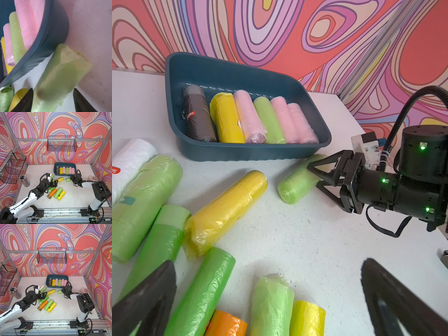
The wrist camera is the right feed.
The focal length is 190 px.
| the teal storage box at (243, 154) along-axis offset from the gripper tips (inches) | 10.3 |
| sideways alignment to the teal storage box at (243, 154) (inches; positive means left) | 1.7 |
